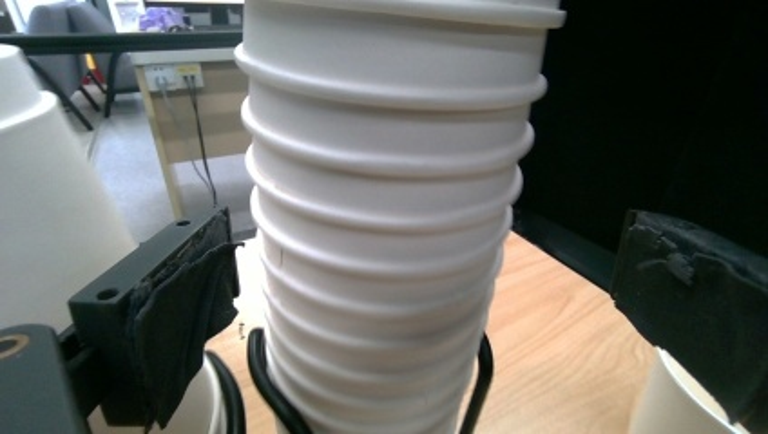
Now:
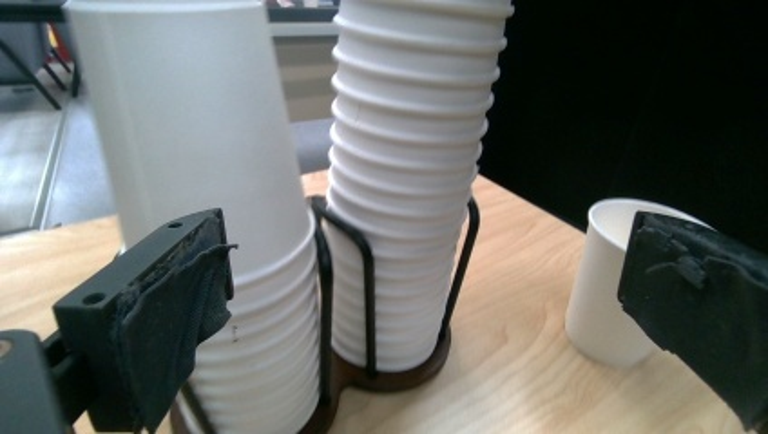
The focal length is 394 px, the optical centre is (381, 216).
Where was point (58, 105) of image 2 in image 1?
[91, 126]
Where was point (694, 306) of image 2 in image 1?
on the gripper
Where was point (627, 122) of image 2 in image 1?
[675, 146]
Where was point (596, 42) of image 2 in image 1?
[638, 58]
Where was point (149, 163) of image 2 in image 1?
out of view
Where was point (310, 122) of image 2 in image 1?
hidden
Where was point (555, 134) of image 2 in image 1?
[590, 158]
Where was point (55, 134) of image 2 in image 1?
[85, 155]
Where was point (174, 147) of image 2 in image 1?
out of view
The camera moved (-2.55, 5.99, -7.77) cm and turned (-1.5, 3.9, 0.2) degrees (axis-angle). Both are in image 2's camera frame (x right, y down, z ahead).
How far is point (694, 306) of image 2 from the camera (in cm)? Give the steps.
Same point in image 1: it moves with the camera, so can't triangulate
Estimated depth ≈ 7.1 cm
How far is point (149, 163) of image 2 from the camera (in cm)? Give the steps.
Same point in image 1: out of view, so can't triangulate
Estimated depth ≈ 13.5 cm
